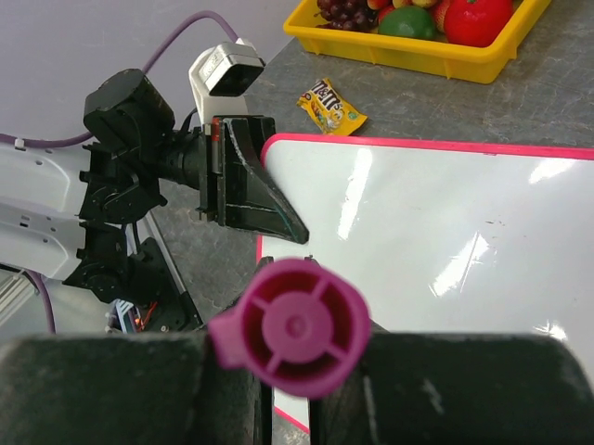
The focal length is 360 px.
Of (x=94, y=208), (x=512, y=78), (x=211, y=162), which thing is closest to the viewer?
(x=211, y=162)

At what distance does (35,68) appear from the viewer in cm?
57.6

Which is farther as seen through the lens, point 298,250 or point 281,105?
point 281,105

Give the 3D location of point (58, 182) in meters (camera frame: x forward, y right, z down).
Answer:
(0.354, -0.234, -0.040)

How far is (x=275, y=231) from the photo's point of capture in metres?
0.315

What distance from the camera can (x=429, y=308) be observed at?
0.808ft

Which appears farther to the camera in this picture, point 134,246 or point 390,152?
point 134,246

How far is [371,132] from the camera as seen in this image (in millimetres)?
501

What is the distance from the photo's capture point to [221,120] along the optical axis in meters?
0.302

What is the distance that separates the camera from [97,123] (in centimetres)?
32.5

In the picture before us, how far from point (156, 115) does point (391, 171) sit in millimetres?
224

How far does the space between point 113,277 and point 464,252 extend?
0.419 m

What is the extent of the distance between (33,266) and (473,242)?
1.493ft

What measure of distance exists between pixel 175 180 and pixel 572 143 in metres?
0.407

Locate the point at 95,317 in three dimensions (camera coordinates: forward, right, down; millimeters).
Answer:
(618, -344, 163)

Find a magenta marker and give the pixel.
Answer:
(295, 326)

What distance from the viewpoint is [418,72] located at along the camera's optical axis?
1.660 feet

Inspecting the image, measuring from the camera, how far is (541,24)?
0.443 meters
